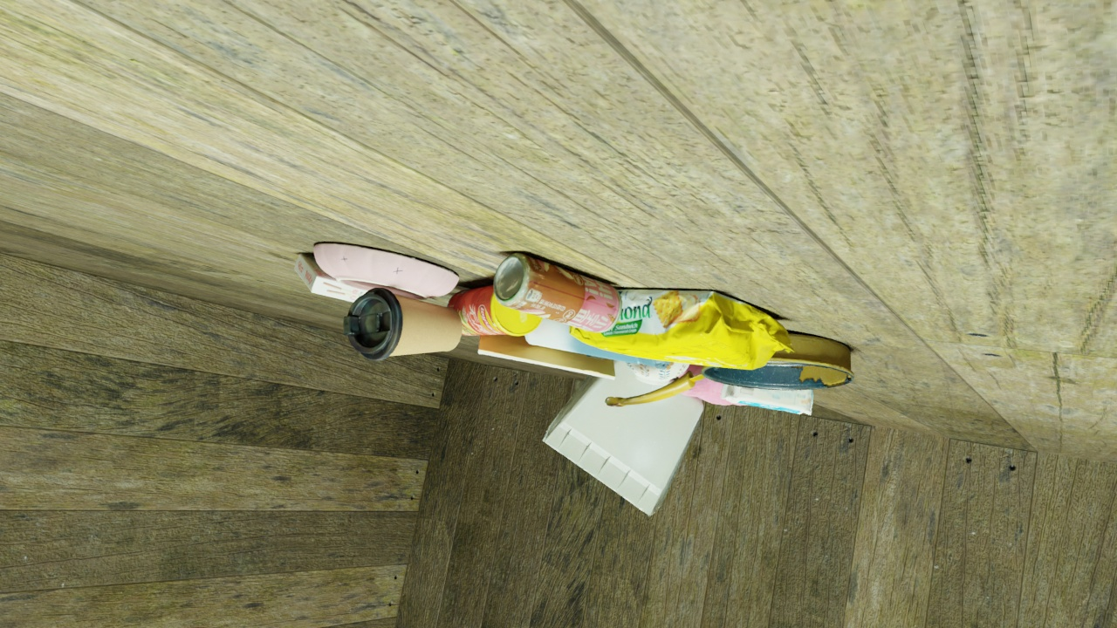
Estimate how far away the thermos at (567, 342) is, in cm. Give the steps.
Opposite edges: (526, 335), (667, 361)
Actual span across the view ≈ 20.4 cm
Span in the image = √((667 − 526)² + (361 − 335)²) = 143 px
Focal length ≈ 800 px
Distance = focal length × actual span ÷ span in the image = 800 × 20.4 ÷ 143 = 114.1 cm
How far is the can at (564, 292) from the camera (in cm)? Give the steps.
Opposite edges: (495, 274), (619, 312)
Actual span across the view ≈ 14.0 cm
Span in the image = √((619 − 495)² + (312 − 274)²) = 130 px
Distance = focal length × actual span ÷ span in the image = 800 × 14.0 ÷ 130 = 86.2 cm
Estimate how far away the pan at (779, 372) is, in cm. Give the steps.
Opposite edges: (607, 397), (852, 377)
Actual span across the view ≈ 34.4 cm
Span in the image = √((852 − 607)² + (397 − 377)²) = 246 px
Distance = focal length × actual span ÷ span in the image = 800 × 34.4 ÷ 246 = 111.9 cm
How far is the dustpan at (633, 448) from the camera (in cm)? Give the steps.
Opposite edges: (569, 400), (678, 467)
Actual span across the view ≈ 22.2 cm
Span in the image = √((678 − 569)² + (467 − 400)²) = 128 px
Distance = focal length × actual span ÷ span in the image = 800 × 22.2 ÷ 128 = 138.8 cm
